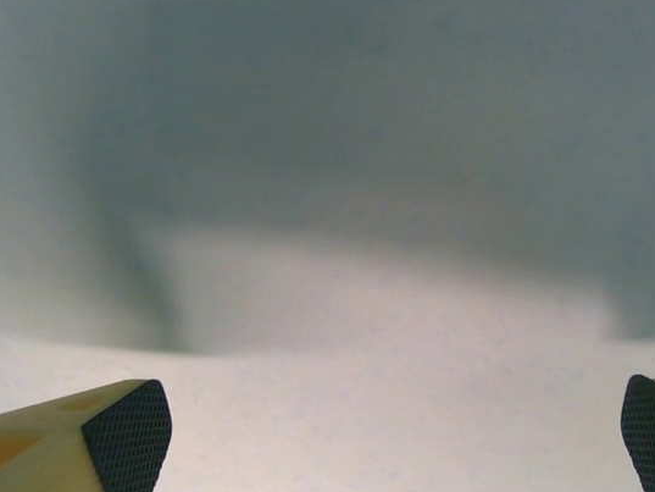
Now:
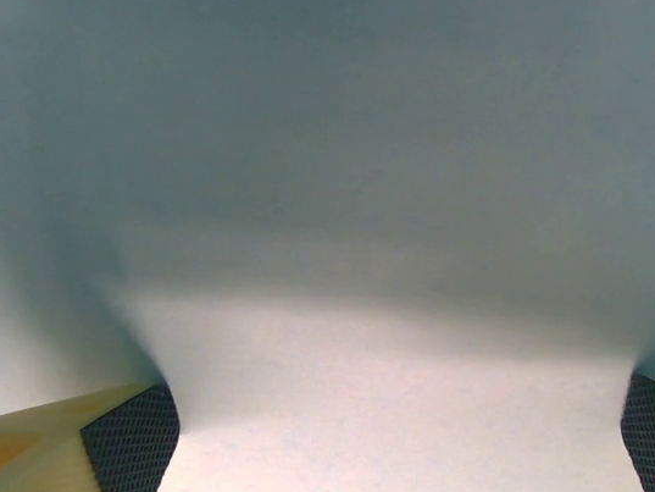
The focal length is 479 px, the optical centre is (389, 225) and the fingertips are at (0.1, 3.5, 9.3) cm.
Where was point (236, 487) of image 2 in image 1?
[247, 453]
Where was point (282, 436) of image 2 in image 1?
[291, 405]
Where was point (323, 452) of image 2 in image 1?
[326, 422]
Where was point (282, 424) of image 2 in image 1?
[292, 394]
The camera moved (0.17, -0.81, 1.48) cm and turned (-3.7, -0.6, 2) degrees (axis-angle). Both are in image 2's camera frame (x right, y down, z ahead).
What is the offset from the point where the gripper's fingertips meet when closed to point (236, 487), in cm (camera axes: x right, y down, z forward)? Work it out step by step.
Same point in image 1: (247, 453)
Lens distortion: small
Without the rotation = (247, 453) rotated by (3.7, 0.6, -2) degrees = (264, 420)
Parallax in y = 420 - 487 = -67 px
Pixels from centre = 420 - 225 = 195 px
Depth = (focal length × move down - pixels from centre × move ahead) / parallax = (479 × (-0.81) - 195 × 1.48) / (-67) = (-387.99 - 288.6) / (-67) = -676.59 / (-67) = 10.1 cm
Right of the camera = (x - centre x) × depth / focal length = (236 - 389) × 10.1 / 479 = -3.2 cm
Down from the camera = (y - centre y) × depth / focal length = (487 - 225) × 10.1 / 479 = 5.5 cm
From the fingertips = (right, down, depth) - fingertips = (-3.2, 5.5, 10.1) - (0.1, 3.5, 9.3) = (-3.3, 2.0, 0.8) cm
If I closed now, would that point be between the fingertips? no
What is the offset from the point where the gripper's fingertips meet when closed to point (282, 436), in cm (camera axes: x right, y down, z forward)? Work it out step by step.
Same point in image 1: (291, 405)
Lens distortion: small
Without the rotation = (291, 405) rotated by (3.7, 0.6, -2) degrees = (304, 373)
Parallax in y = 373 - 436 = -63 px
Pixels from centre = 373 - 225 = 148 px
Depth = (focal length × move down - pixels from centre × move ahead) / parallax = (479 × (-0.81) - 148 × 1.48) / (-63) = (-387.99 - 219.04) / (-63) = -607.03 / (-63) = 9.6 cm
Right of the camera = (x - centre x) × depth / focal length = (282 - 389) × 9.6 / 479 = -2.1 cm
Down from the camera = (y - centre y) × depth / focal length = (436 - 225) × 9.6 / 479 = 4.2 cm
From the fingertips = (right, down, depth) - fingertips = (-2.1, 4.2, 9.6) - (0.1, 3.5, 9.3) = (-2.2, 0.7, 0.3) cm
If I closed now, would that point be between the fingertips? maybe
